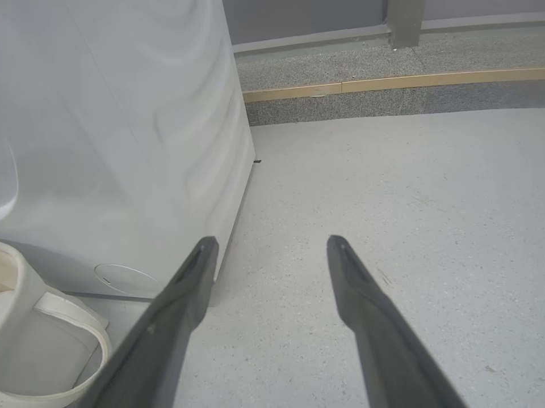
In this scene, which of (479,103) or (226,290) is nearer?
(226,290)

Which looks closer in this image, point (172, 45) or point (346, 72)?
point (172, 45)

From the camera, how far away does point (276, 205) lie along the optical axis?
63.8 cm

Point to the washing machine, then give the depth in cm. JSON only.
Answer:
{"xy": [138, 141], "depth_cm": 30.5}

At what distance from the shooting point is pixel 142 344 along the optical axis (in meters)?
0.068

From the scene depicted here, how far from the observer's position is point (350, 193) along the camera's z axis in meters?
0.634

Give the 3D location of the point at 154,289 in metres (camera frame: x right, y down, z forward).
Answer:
(-0.187, 0.136, 0.443)

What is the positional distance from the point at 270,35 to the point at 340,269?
1.068 metres

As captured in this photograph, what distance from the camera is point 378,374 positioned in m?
0.067

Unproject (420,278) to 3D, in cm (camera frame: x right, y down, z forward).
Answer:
(25.0, 12.6, 46.8)

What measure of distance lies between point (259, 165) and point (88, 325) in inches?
20.76

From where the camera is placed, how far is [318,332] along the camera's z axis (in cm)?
43.0

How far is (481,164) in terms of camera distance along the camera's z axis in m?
0.637

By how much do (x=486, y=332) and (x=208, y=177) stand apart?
1.586 feet

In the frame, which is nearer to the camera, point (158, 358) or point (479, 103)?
point (158, 358)

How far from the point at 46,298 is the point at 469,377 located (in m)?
0.550

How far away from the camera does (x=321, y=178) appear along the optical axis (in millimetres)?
684

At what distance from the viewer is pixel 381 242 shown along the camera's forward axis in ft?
1.743
